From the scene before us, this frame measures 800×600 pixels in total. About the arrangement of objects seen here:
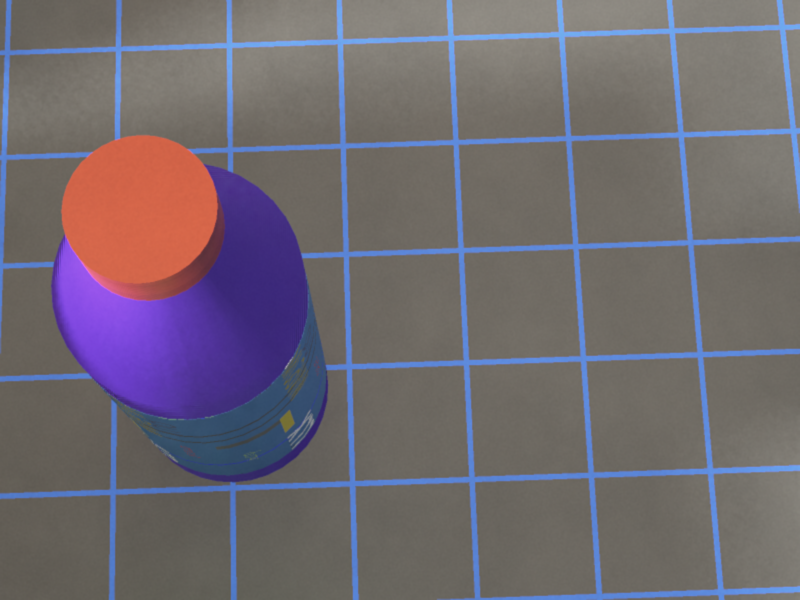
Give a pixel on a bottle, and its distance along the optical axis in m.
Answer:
(190, 308), 0.316 m

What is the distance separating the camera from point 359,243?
47.5 cm

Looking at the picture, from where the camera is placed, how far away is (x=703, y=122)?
1.593 feet

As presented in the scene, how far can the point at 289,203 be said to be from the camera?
0.479 m

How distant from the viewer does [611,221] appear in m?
0.477

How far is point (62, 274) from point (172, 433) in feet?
0.194

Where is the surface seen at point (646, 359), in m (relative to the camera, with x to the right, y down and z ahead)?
(0.075, 0.018, 0.466)

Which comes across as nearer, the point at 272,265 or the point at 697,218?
the point at 272,265

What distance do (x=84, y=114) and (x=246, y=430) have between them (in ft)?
0.491

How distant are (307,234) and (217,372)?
147 mm

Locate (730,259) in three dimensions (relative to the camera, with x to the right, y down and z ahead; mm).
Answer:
(102, -12, 474)

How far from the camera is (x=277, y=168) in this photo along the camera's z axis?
18.97 inches

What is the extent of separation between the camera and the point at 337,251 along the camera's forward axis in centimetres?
47.5

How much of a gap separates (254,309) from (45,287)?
162mm

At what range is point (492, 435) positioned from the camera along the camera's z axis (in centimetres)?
46.0

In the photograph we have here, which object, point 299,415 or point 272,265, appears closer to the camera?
point 272,265

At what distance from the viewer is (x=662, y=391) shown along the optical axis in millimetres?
464
